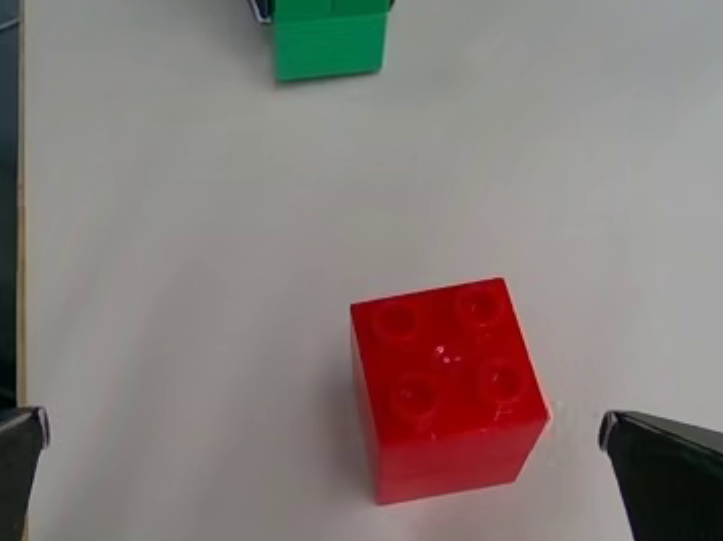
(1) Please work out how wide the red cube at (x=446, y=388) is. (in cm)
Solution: 3.2 cm
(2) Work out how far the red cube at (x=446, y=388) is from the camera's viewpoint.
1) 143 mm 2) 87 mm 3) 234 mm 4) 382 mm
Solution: 1
